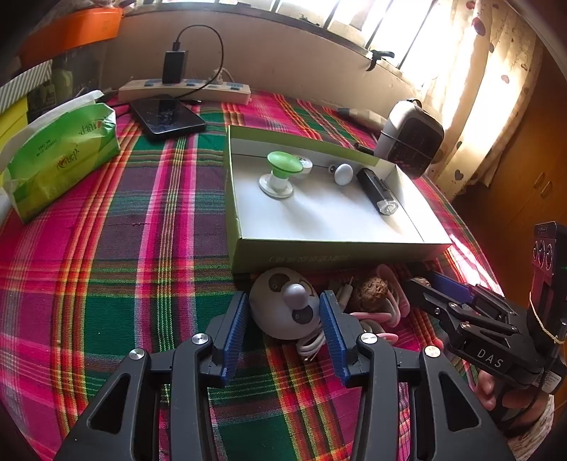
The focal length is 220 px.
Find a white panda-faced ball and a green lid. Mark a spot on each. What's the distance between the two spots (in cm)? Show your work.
White panda-faced ball: pixel (284, 301), depth ≈ 11.4 cm
Green lid: pixel (284, 164), depth ≈ 17.8 cm
Offset across the image ≈ 9.8 cm
Depth offset = 17.8 − 11.4 = 6.4 cm
Total distance = √(offset across the image² + depth offset²) = √(9.8² + 6.4²) = 11.7 cm
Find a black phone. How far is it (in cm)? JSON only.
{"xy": [162, 116], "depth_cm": 22.2}
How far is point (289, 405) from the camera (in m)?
0.10
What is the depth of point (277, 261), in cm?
13.3
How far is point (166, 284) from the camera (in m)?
0.12
